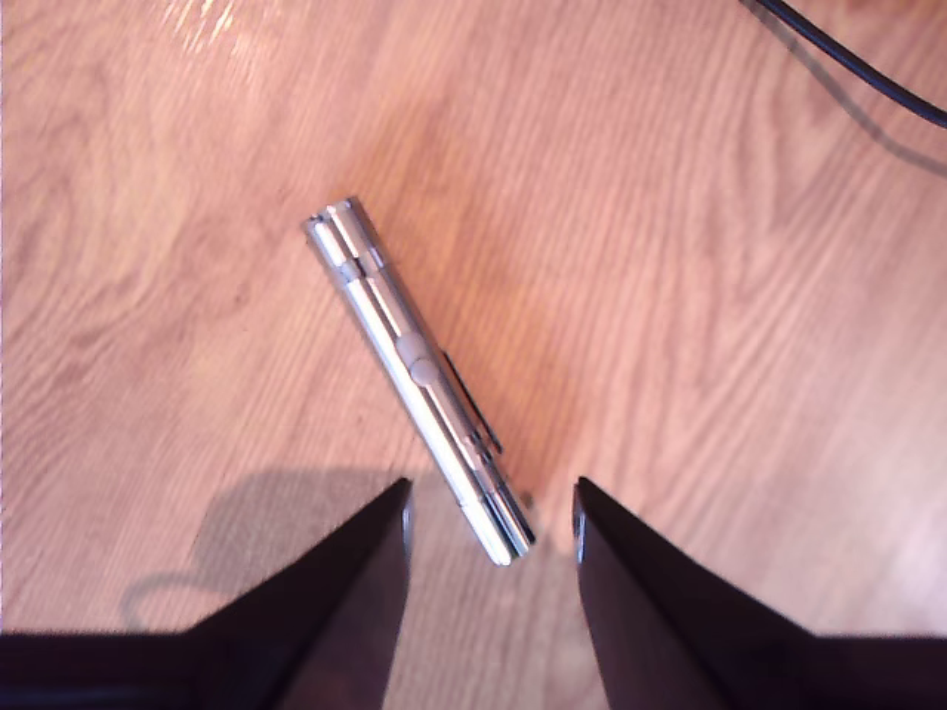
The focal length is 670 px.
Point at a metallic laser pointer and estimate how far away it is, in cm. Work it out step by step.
Pixel: (465, 447)
Edge pixels: (327, 207), (525, 554)
Size in pixels = sqrt((525 - 327)^2 + (554 - 207)^2) = 400 px
Actual size: about 10.9 cm
Depth = focal length * actual size / size in pixels = 670 * 10.9 / 400 = 18.3 cm
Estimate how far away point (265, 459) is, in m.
0.186
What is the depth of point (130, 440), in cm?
17.7
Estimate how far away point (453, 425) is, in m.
0.182
